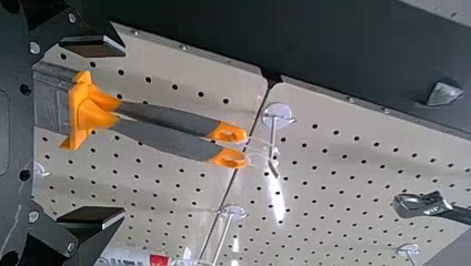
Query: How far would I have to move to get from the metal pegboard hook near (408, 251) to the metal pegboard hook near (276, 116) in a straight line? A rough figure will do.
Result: approximately 367 mm
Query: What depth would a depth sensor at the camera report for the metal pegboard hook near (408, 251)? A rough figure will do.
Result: approximately 415 mm
